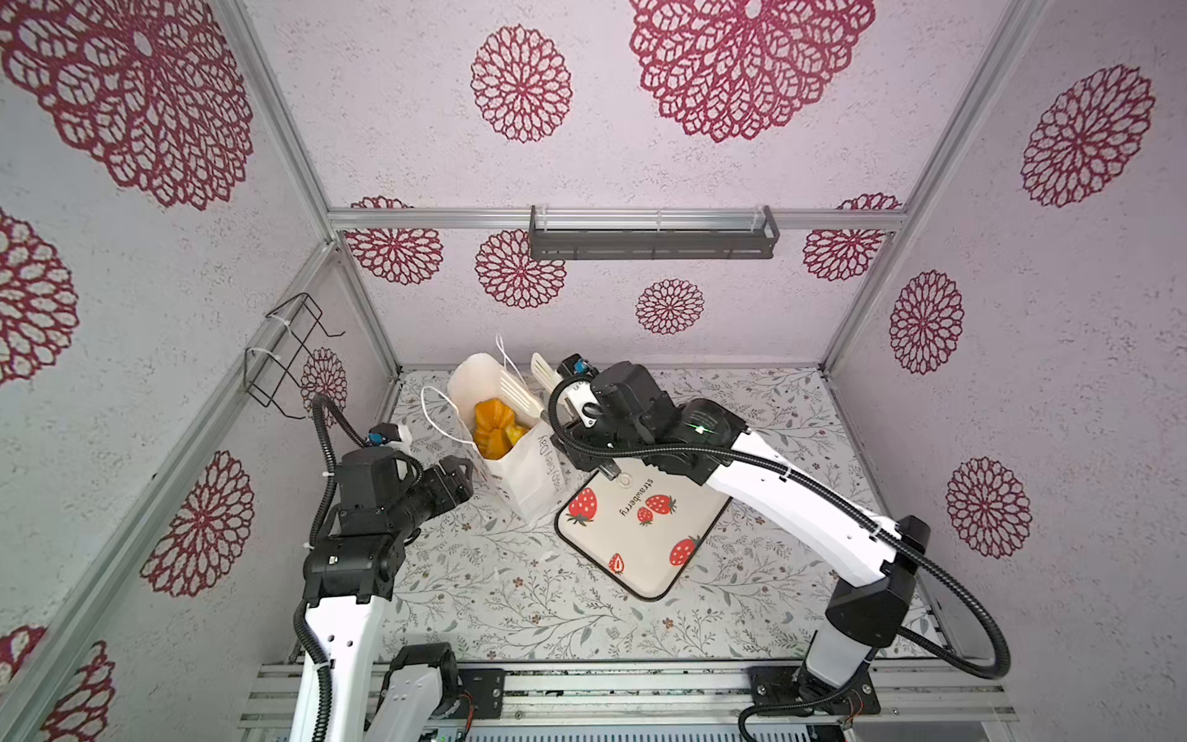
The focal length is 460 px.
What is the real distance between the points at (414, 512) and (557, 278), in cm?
68.0
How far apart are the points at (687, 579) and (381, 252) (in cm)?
94.7
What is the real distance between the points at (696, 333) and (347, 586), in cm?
99.8
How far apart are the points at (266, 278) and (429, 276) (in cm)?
34.1
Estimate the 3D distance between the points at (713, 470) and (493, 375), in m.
0.578
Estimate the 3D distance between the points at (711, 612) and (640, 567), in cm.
15.0
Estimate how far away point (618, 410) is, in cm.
52.1
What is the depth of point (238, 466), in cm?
74.0
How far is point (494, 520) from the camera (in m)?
0.964
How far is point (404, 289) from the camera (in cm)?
109.5
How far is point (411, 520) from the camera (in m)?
0.575
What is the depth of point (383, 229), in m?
0.981
